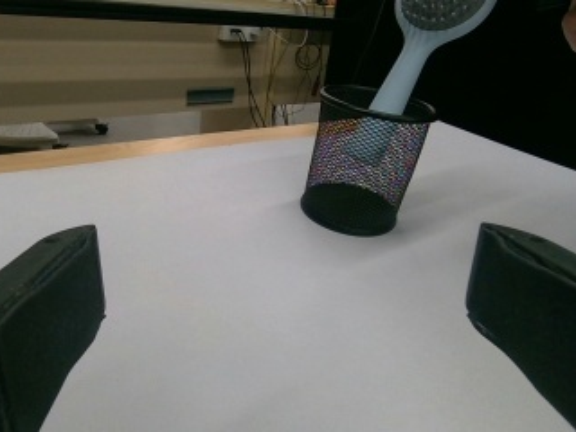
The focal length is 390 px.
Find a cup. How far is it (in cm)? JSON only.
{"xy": [369, 141], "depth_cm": 27.7}
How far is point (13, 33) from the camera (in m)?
1.129
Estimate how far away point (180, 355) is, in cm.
19.5
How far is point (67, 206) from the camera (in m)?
0.305
